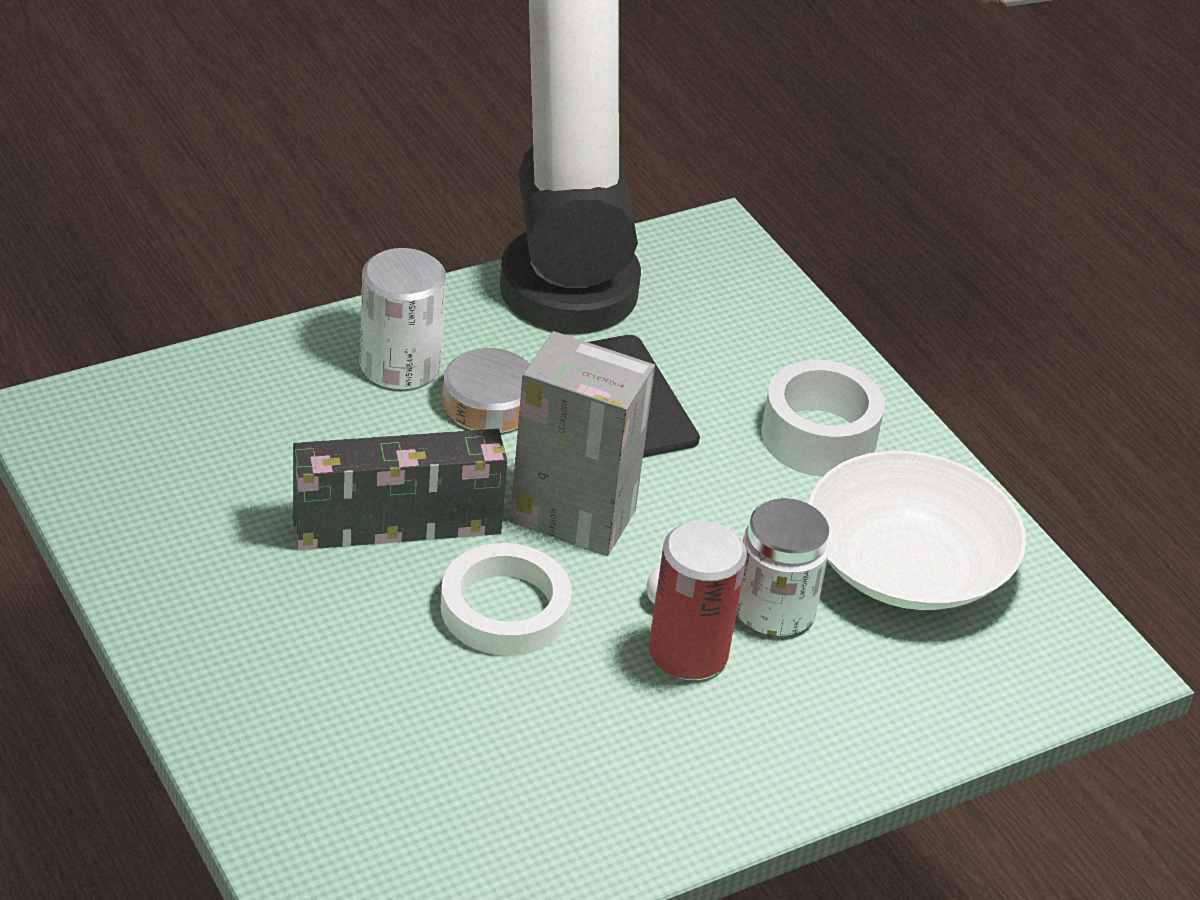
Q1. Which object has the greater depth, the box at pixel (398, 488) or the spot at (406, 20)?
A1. the spot at (406, 20)

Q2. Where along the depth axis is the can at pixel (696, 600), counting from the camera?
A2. approximately 6.4 feet

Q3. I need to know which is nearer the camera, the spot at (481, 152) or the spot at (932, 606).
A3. the spot at (932, 606)

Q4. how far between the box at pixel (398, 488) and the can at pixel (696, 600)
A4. approximately 0.9 feet

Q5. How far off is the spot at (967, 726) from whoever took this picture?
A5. approximately 6.6 feet

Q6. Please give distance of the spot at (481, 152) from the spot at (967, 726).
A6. approximately 6.2 feet

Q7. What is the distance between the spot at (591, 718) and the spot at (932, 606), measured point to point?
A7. approximately 1.0 feet

